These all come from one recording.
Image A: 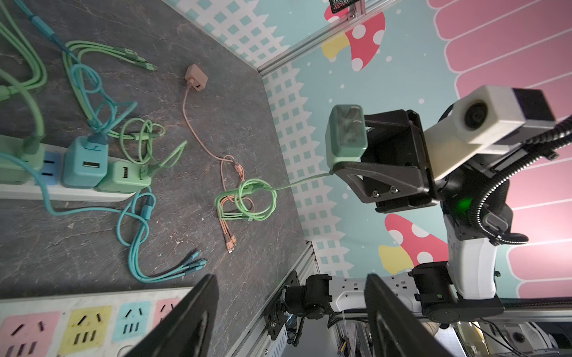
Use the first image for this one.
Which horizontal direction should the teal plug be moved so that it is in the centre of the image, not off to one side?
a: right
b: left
a

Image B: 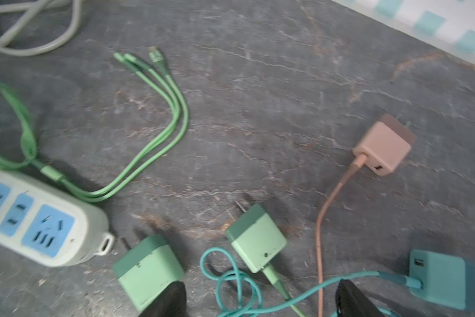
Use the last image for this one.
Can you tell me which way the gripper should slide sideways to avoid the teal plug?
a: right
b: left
b

